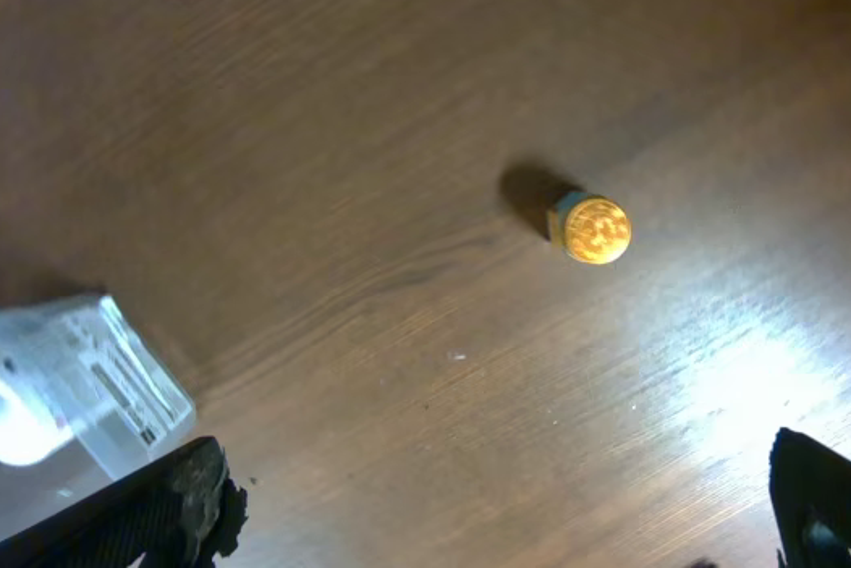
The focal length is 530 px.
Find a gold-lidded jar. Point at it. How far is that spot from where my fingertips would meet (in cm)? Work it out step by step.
Where the fingertips would meet: at (477, 467), depth ≈ 9.5 cm
Gold-lidded jar: at (589, 225), depth ≈ 30.2 cm
Forward = object depth - fingertip depth = 30.2 - 9.5 = 20.7 cm
Right of the fingertips ≈ 6.4 cm
Down from the fingertips ≈ -6.3 cm
Straight-line distance = sqrt(forward^2 + right^2 + down^2) = sqrt(20.7^2 + 6.4^2 + (-6.3)^2) = 22.6 cm
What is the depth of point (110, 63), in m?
0.319
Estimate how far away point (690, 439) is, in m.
0.393
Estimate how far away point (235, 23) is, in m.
0.319
